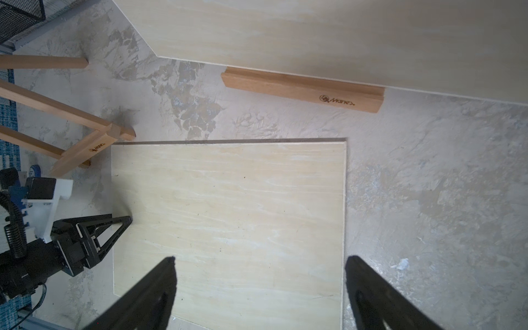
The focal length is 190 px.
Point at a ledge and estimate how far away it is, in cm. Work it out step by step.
Location: (303, 90)
Opposite edges: (222, 79), (383, 100)
Size in pixels = √((383 - 222)² + (100 - 79)²) = 162 px
Real size ≈ 19.0 cm
Distance = focal length × real size / size in pixels = 190 × 19.0 / 162 = 22.3 cm
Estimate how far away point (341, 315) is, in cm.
25.6
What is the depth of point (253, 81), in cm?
22.9
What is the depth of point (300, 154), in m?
0.27
